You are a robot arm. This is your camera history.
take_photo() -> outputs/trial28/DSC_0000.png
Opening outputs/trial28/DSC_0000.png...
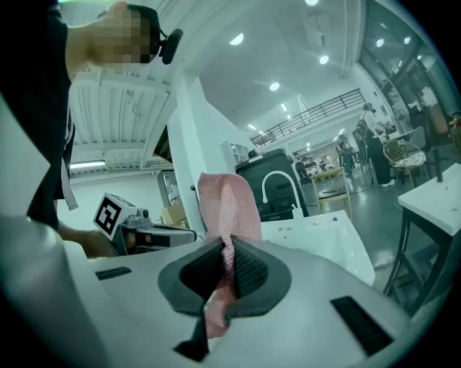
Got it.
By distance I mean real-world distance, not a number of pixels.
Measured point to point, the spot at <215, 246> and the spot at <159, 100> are 2.1 meters apart.
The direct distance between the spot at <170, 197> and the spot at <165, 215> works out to 0.7 meters.
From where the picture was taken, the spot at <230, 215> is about 0.1 meters away.
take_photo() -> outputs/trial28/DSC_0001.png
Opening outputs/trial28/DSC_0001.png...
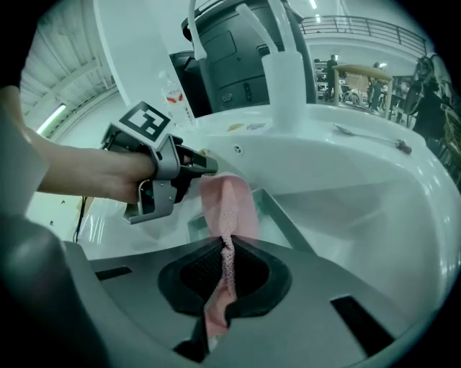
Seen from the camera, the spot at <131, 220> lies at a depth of 0.1 meters.
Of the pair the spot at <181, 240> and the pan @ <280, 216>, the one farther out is the spot at <181, 240>.
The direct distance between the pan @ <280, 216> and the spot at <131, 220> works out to 0.2 meters.
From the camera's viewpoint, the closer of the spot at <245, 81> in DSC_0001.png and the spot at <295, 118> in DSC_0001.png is the spot at <295, 118> in DSC_0001.png.
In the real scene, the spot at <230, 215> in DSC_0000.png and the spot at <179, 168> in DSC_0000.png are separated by 1.7 meters, point to point.
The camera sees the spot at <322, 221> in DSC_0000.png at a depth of 0.5 meters.
